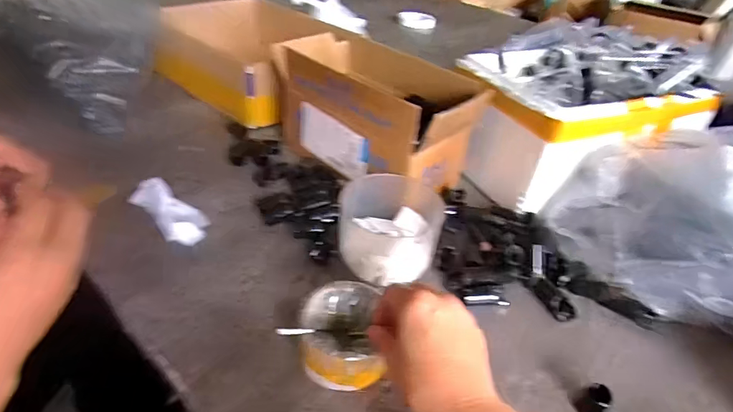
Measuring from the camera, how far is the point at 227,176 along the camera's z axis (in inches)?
25.03

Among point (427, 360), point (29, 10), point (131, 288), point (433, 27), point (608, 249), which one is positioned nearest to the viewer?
point (427, 360)

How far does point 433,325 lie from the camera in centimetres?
31.3

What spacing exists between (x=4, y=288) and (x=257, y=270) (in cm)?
24.1

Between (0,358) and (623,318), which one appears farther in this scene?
(623,318)

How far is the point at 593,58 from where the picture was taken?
2.153ft

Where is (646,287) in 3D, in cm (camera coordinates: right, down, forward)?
(30.5, 8.9, 49.0)

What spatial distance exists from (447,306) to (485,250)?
0.229m

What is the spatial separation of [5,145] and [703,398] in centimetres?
68.2

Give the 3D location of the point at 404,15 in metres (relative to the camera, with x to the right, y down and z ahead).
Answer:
(0.113, -0.572, 1.350)

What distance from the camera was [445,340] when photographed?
30.8 centimetres

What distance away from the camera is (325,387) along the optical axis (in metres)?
0.400

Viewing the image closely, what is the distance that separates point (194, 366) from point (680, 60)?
2.434ft

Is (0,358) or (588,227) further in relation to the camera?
(588,227)

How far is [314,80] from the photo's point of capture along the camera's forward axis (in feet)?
1.956

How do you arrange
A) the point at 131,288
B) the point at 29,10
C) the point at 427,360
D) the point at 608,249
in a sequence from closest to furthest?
the point at 427,360
the point at 131,288
the point at 608,249
the point at 29,10

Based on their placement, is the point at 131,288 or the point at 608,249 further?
the point at 608,249

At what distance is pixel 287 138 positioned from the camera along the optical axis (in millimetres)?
705

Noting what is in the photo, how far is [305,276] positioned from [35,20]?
0.597 m

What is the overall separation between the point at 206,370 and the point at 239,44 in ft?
2.538

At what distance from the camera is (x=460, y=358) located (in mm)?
305

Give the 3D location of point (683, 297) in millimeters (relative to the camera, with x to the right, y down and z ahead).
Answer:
(332, 96, 470)

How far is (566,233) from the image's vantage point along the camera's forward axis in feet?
1.856
